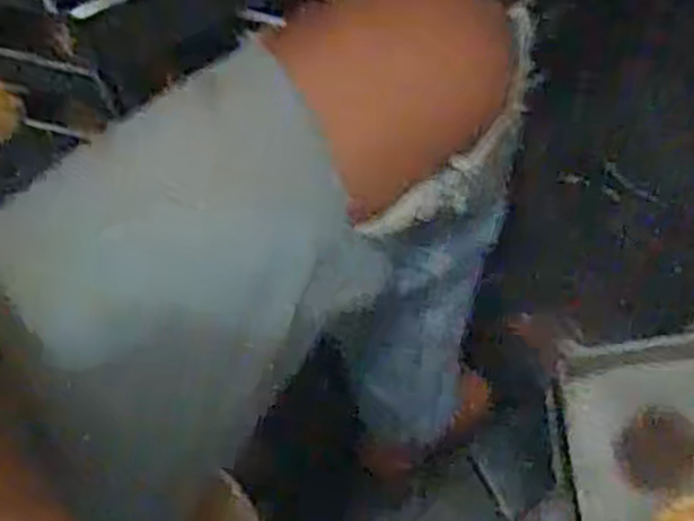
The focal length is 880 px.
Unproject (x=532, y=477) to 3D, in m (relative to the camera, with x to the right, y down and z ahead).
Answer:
(0.172, 0.201, 0.792)

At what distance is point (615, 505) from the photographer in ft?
2.48

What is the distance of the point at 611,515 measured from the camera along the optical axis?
2.475ft

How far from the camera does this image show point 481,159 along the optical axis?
49.7cm

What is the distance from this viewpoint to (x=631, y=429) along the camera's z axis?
0.76 m

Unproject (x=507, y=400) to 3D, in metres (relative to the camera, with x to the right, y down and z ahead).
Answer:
(0.148, 0.129, 0.795)

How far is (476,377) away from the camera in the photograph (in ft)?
2.61

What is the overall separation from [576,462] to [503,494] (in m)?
0.08

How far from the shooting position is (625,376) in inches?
30.27

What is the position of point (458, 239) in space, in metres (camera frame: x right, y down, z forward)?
(0.074, -0.013, 0.585)

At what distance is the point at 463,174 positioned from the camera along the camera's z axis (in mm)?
495

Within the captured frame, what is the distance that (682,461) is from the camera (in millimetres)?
749

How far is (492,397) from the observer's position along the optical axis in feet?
2.62
